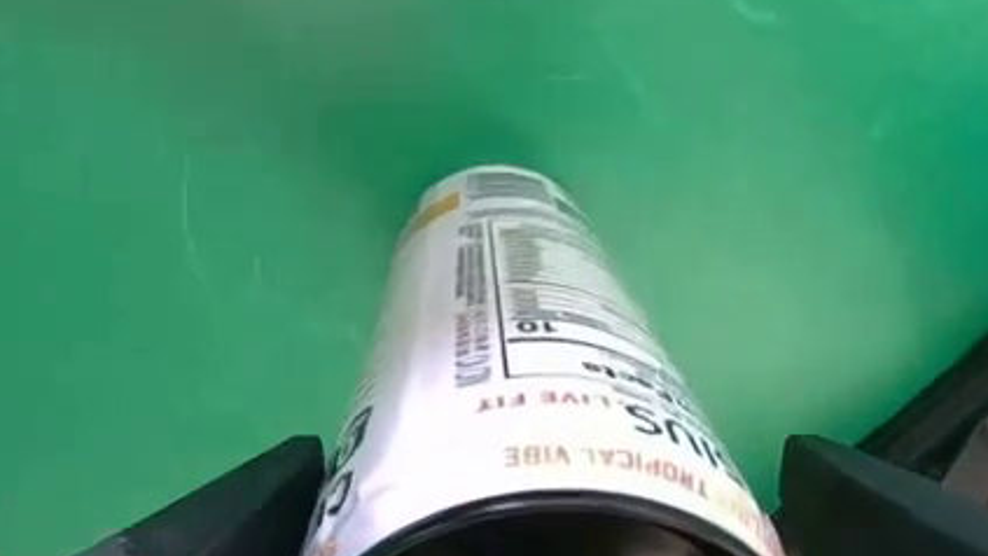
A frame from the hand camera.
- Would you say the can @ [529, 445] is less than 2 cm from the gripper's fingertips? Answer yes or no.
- No
